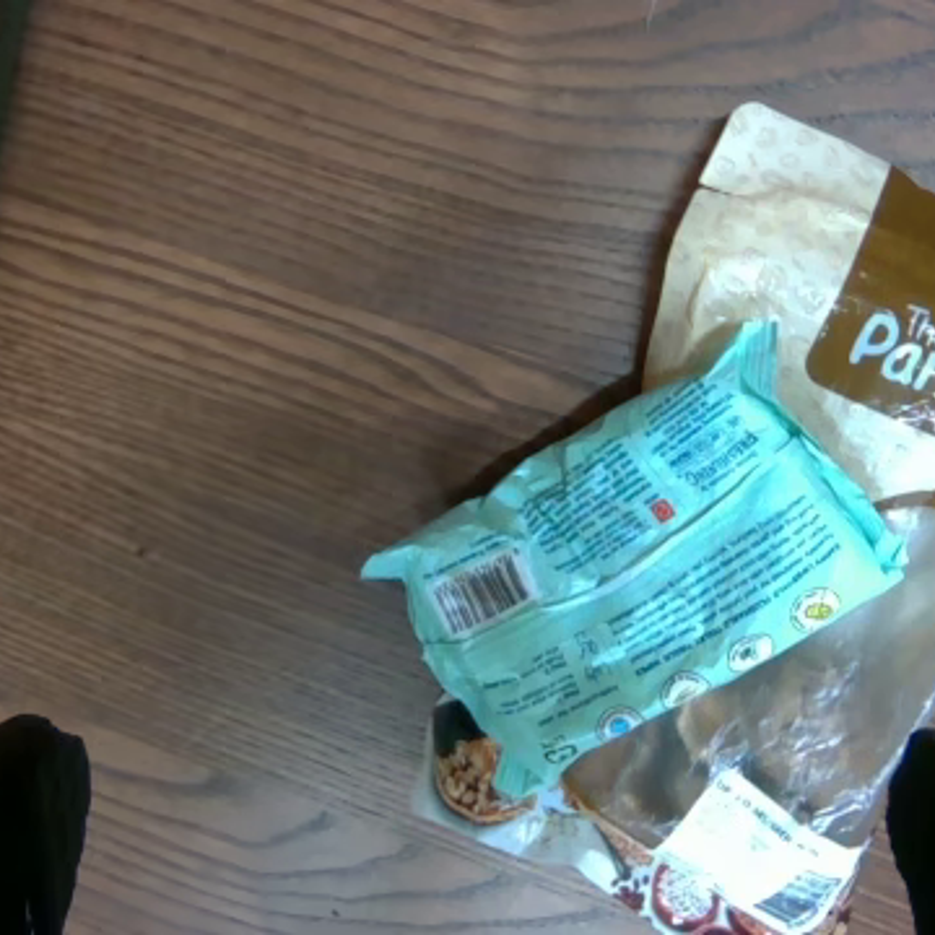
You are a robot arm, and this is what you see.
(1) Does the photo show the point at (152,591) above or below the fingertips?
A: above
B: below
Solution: A
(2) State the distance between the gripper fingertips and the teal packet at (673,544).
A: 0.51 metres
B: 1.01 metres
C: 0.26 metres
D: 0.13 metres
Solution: D
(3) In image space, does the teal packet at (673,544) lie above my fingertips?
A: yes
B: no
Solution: A
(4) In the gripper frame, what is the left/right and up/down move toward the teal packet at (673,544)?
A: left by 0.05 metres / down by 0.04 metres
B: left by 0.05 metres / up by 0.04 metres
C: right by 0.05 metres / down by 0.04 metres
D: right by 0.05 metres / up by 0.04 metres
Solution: C
